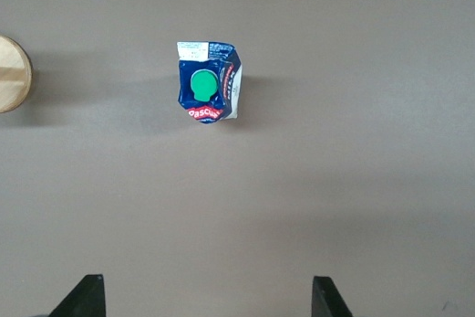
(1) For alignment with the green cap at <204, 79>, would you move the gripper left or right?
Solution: Easy: left.
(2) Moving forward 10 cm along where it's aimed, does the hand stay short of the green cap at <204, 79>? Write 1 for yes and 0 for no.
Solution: 1
